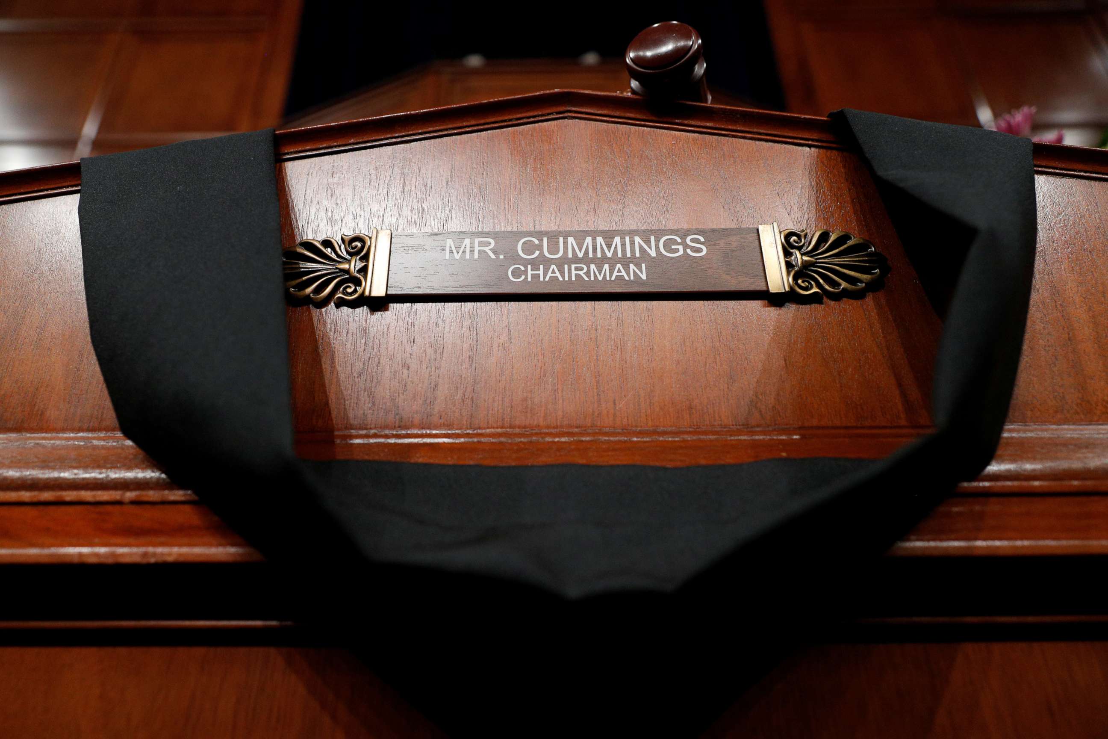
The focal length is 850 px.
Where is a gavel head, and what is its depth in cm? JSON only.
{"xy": [668, 63], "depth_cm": 62.0}
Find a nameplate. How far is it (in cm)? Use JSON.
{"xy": [576, 264], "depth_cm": 55.0}
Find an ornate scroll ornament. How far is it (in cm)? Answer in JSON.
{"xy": [829, 261], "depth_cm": 55.2}
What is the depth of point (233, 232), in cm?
51.5
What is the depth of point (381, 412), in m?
0.51
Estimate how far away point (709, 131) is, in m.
0.62
